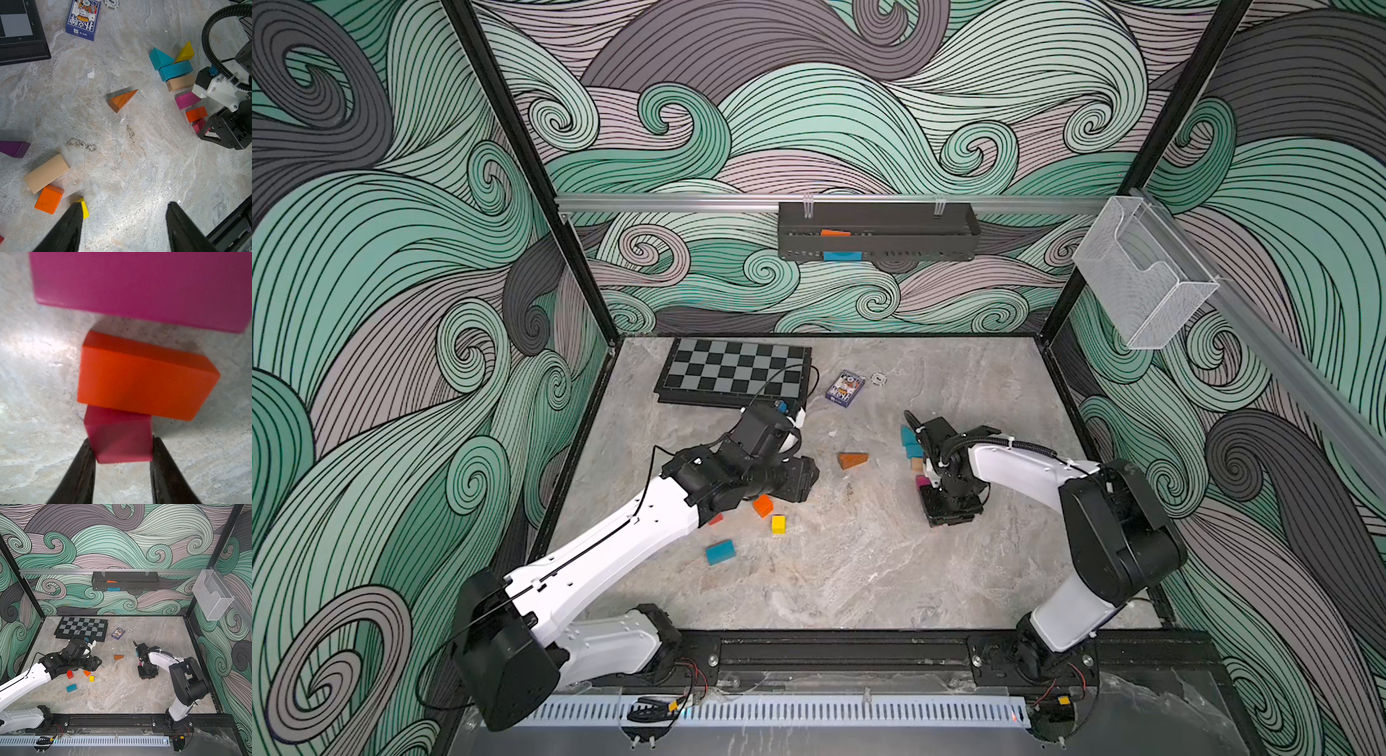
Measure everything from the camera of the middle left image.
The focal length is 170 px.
Q1. Should the arm shift up or down, in the image from its camera, to be aimed at the orange wooden cuboid at pixel x=143, y=382?
[1] down
[2] up
A1. 2

Q2. Should the arm shift up or down, in the image from its camera, to be aimed at the small crimson wooden cube at pixel x=117, y=436?
[1] up
[2] down
A2. 1

Q3. How far do I need to slide sideways to line up with the orange wooden cuboid at pixel x=143, y=382?
A3. right: 9 mm

Q4. From the camera, how far is the orange wooden cuboid at pixel x=143, y=382?
[1] 37 mm
[2] 65 mm
[3] 201 mm
[4] 114 mm
A4. 2

